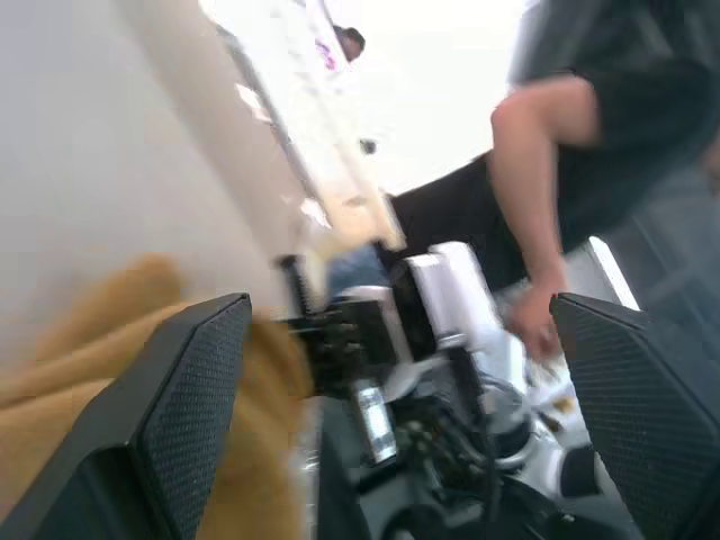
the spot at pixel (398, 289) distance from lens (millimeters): 216
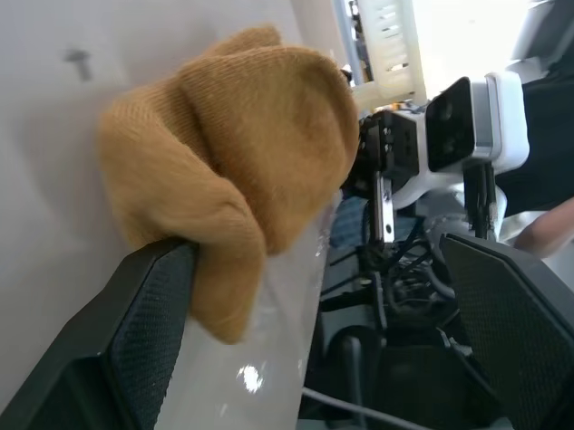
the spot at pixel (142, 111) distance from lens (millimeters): 90
